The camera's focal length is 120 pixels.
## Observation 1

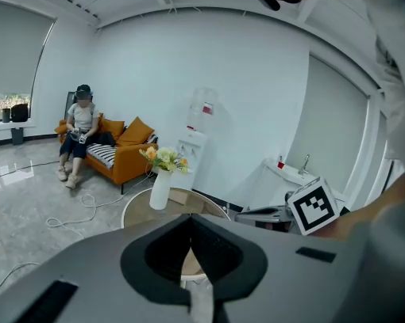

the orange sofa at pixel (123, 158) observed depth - 100.3 cm
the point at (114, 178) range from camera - 102.2 cm
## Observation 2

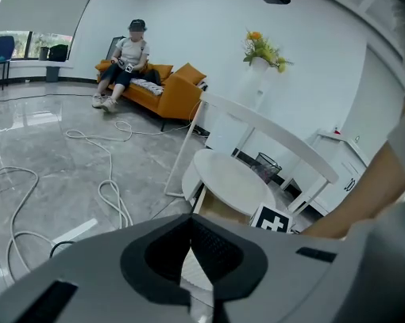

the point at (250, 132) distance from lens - 134.4 cm
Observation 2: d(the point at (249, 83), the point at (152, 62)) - 199.4 cm
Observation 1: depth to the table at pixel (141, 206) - 58.1 cm
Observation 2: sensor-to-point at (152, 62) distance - 150.6 cm
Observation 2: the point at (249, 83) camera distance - 41.1 cm
